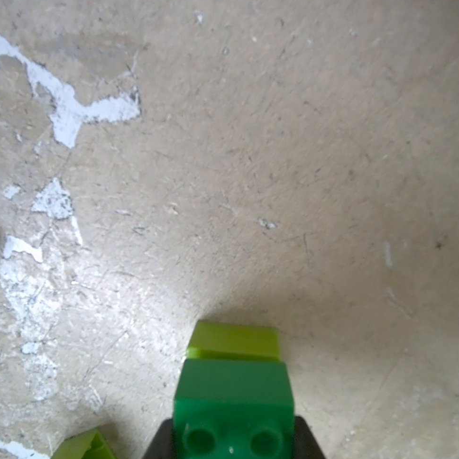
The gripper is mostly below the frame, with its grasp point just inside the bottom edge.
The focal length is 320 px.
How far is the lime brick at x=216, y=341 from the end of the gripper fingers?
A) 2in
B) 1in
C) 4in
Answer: B
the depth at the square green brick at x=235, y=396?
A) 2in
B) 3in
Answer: B
